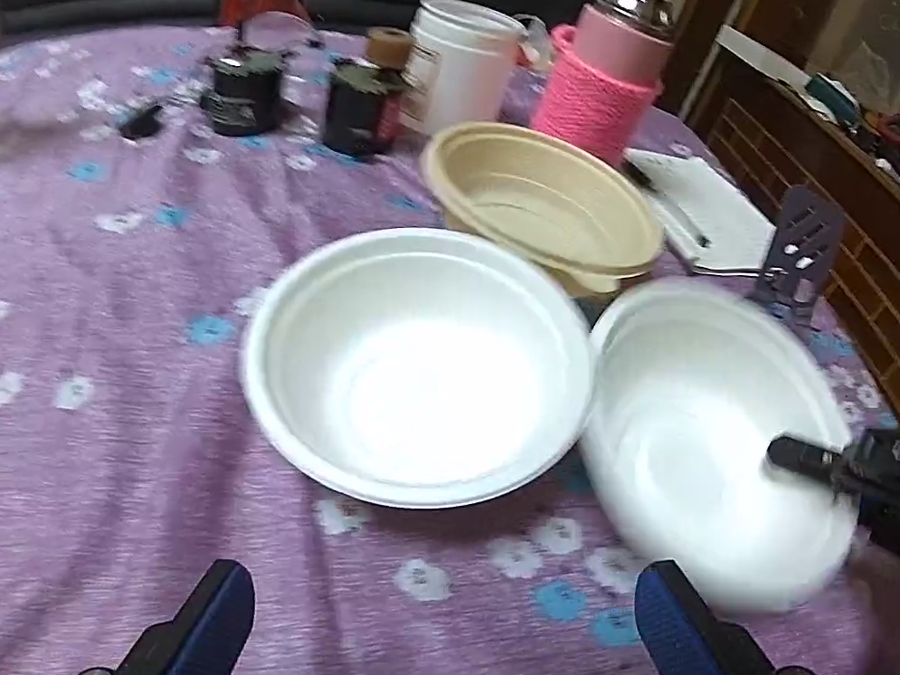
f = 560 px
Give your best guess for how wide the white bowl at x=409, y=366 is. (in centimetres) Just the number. 13.7
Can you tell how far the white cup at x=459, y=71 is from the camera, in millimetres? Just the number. 363
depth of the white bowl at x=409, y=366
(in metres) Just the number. 0.259
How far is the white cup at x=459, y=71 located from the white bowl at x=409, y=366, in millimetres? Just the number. 258
